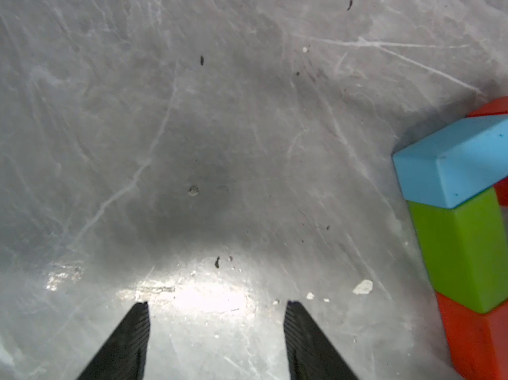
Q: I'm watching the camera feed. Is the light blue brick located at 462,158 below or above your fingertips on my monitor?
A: Above.
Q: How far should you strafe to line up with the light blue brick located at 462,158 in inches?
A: 4.8 to the right
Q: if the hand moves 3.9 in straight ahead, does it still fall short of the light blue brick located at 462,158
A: No.
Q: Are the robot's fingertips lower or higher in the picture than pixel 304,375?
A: Higher.
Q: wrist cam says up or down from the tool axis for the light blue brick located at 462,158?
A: up
